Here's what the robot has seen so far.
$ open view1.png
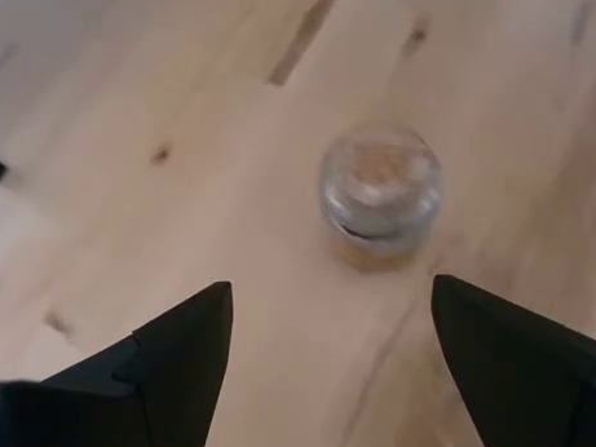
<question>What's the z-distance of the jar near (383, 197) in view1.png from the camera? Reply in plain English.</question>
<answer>The depth at the jar near (383, 197) in view1.png is 129 mm.</answer>
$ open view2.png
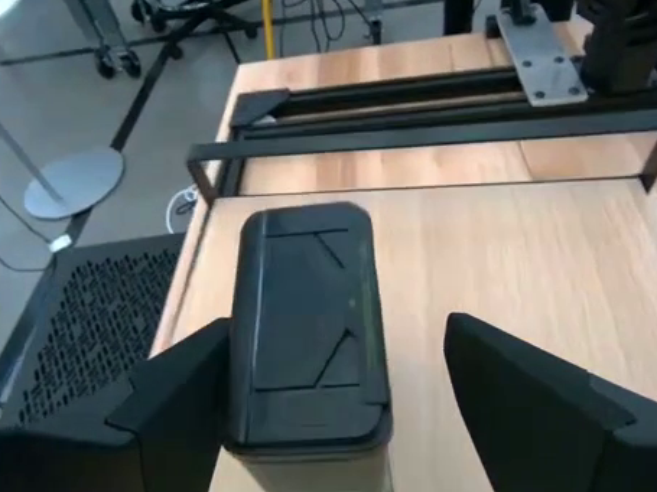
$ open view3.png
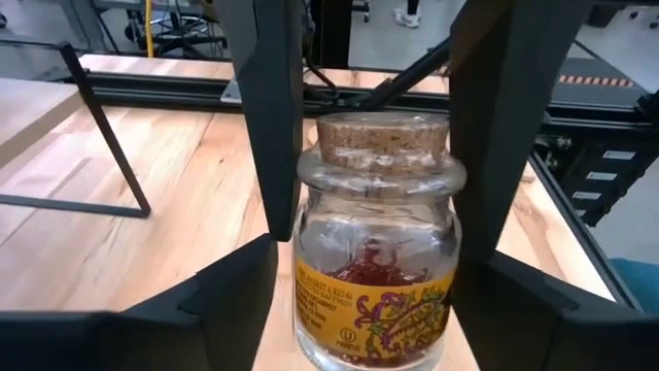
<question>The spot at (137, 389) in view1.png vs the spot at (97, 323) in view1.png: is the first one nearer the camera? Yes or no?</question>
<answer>yes</answer>
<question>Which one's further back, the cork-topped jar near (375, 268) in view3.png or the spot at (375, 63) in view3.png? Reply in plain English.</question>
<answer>Seen from the camera, of the cork-topped jar near (375, 268) in view3.png and the spot at (375, 63) in view3.png the further one is the spot at (375, 63) in view3.png.</answer>
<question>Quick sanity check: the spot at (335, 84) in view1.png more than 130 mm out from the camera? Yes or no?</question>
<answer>yes</answer>
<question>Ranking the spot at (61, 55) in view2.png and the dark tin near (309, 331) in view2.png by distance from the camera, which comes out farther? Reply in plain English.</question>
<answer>Depth comparison of the spot at (61, 55) in view2.png and the dark tin near (309, 331) in view2.png: the farther is the spot at (61, 55) in view2.png.</answer>
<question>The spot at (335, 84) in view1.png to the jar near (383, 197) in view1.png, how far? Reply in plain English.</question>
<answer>Taking depth into account, the spot at (335, 84) in view1.png and the jar near (383, 197) in view1.png are 102 mm apart.</answer>
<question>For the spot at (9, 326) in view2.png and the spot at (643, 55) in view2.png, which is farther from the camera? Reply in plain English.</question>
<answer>Comparing how far the spot at (9, 326) in view2.png and the spot at (643, 55) in view2.png are from the camera, the farther is the spot at (9, 326) in view2.png.</answer>
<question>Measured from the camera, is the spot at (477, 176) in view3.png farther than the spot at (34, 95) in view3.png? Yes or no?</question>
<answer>no</answer>
